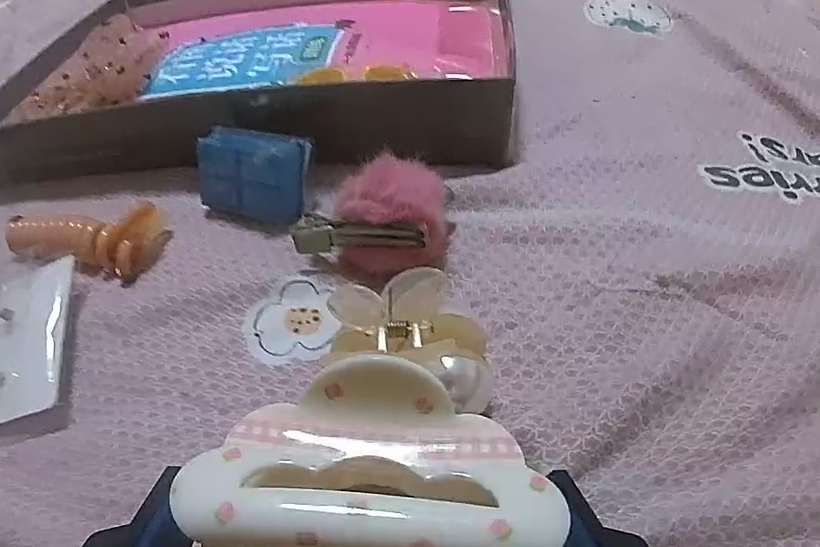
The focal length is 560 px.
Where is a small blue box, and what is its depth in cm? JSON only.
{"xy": [251, 173], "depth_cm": 20.5}
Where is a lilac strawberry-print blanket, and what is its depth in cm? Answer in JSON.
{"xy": [765, 293], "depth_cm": 15.6}
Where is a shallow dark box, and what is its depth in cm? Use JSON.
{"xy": [434, 120], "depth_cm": 21.4}
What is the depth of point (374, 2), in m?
0.362
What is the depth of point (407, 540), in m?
0.098
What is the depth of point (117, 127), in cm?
23.1
